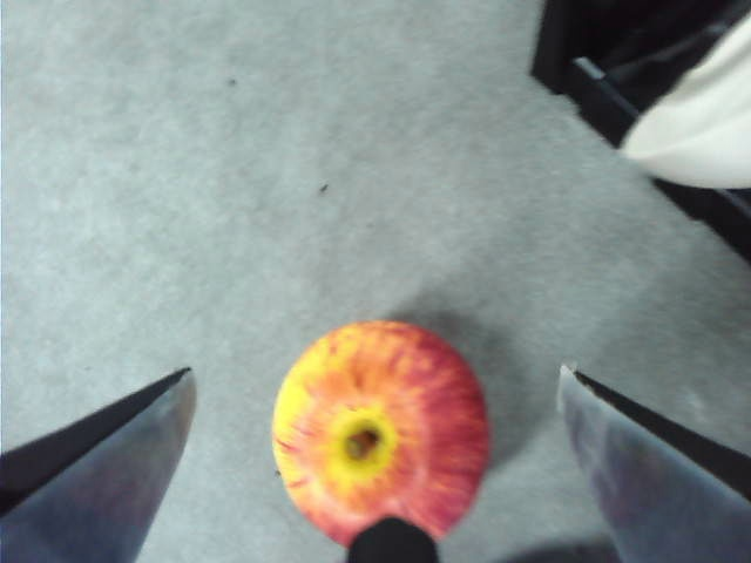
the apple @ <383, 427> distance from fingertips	3 cm
